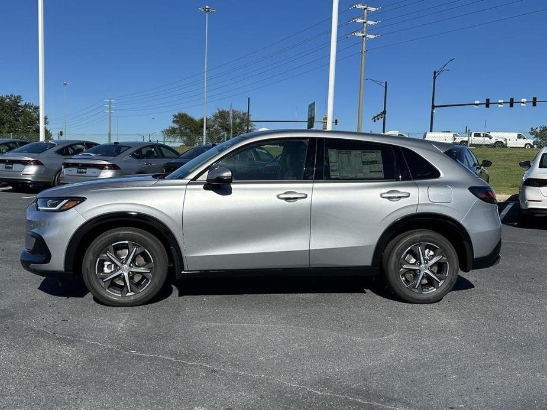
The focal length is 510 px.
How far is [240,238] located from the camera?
4.65m

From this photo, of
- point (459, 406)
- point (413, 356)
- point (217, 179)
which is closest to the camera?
point (459, 406)

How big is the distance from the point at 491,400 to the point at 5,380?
3.12 m

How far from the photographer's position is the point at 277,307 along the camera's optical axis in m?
4.86

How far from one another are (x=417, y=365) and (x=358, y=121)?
28.8 m

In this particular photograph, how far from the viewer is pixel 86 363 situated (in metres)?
3.60

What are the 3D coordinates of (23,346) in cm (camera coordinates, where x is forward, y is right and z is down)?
(384, -190, 107)

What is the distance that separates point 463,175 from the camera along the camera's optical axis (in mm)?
5035

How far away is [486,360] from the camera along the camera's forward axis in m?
3.76

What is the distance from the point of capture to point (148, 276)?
15.3 feet

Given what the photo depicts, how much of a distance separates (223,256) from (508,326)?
8.59 ft

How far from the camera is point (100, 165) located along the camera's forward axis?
12.1 metres

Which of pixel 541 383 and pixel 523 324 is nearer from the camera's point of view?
pixel 541 383

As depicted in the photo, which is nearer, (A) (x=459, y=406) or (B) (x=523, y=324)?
(A) (x=459, y=406)

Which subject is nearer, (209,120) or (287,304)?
(287,304)

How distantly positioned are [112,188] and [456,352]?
3247 millimetres

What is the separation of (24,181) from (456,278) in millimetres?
12293

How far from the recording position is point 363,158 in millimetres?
4984

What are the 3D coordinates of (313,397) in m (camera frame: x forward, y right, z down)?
(3.17, 0.25, 1.21)

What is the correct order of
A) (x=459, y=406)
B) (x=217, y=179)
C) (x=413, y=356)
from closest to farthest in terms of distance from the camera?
(x=459, y=406), (x=413, y=356), (x=217, y=179)

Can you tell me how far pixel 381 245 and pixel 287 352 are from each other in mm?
1570

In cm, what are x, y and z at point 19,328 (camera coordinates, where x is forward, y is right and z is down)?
(421, -211, 102)

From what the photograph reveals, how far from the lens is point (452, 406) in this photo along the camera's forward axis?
3.09m
